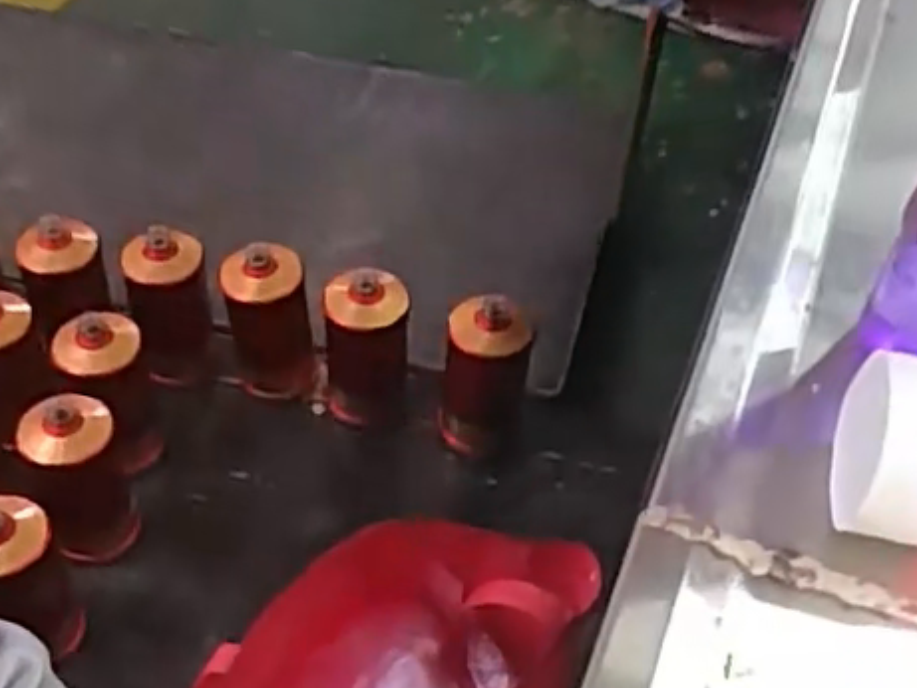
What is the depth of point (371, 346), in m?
1.151
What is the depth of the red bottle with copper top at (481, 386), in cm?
117.5
